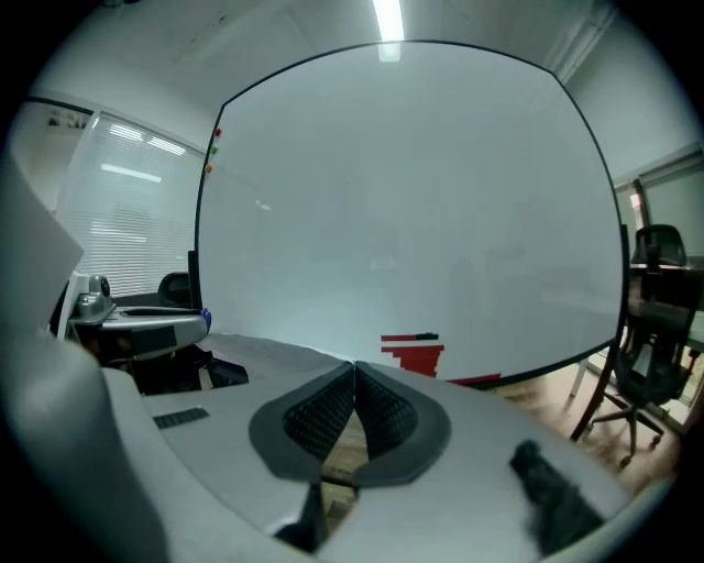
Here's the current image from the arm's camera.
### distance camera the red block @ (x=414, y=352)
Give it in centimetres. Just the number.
25.6

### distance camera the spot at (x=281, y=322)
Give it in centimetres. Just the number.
30.6

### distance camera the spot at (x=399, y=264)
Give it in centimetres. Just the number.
25.1

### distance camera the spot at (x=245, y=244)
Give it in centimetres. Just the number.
31.6

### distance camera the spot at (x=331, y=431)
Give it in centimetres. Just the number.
7.3

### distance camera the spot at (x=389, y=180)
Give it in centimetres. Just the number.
24.3

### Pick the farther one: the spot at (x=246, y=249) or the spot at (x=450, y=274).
spot at (x=246, y=249)

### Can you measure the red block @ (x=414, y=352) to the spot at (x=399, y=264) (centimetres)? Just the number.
14.8

